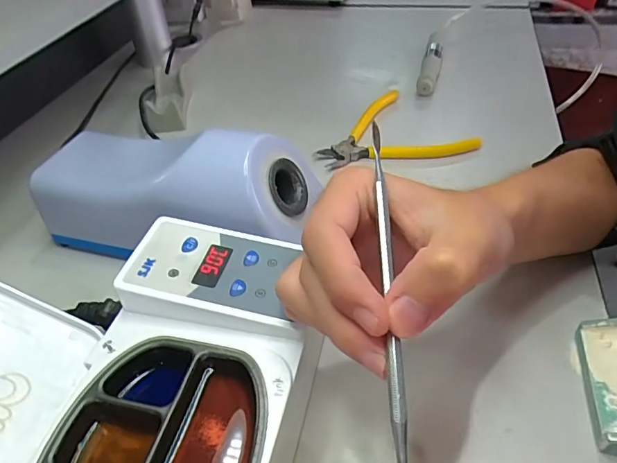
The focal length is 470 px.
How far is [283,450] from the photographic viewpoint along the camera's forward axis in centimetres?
24.8

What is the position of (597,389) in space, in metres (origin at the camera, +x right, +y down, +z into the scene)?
(0.158, 0.086, 0.259)

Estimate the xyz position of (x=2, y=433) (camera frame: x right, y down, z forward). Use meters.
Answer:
(-0.150, 0.099, 0.232)

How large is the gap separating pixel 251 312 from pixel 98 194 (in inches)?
6.41

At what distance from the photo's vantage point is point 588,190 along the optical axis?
28.8 centimetres

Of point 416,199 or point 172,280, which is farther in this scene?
point 172,280

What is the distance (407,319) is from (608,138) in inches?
8.88

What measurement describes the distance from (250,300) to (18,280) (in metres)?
0.223

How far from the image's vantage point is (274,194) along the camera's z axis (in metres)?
0.307

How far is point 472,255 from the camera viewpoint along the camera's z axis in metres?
0.166

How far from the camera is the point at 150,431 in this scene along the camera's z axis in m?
0.231

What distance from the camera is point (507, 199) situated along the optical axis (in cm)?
24.5

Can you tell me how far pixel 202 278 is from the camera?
26.3 centimetres

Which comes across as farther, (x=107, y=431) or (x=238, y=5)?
(x=238, y=5)

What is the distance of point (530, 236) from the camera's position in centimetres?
26.0

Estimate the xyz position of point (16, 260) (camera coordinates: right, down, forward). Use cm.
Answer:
(-23.4, 2.3, 38.1)

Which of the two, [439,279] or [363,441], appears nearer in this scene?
[439,279]

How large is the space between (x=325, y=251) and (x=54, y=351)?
18.0 cm

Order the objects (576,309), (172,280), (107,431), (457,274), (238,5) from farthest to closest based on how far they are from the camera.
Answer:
1. (238,5)
2. (576,309)
3. (172,280)
4. (107,431)
5. (457,274)

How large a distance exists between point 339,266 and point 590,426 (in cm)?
18.6

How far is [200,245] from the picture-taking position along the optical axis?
281mm

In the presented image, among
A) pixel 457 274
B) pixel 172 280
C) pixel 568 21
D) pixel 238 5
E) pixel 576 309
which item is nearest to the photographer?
pixel 457 274

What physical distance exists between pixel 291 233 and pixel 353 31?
643 millimetres
